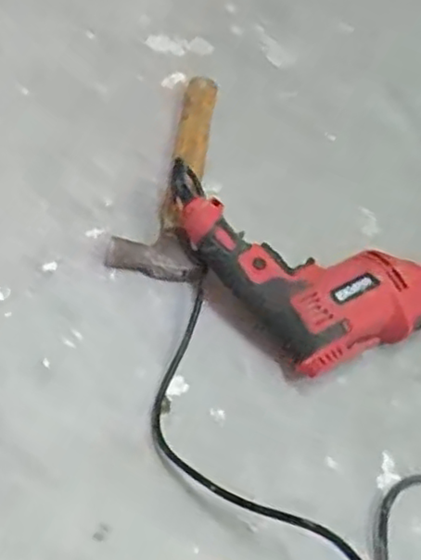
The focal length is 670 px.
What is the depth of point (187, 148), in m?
0.705
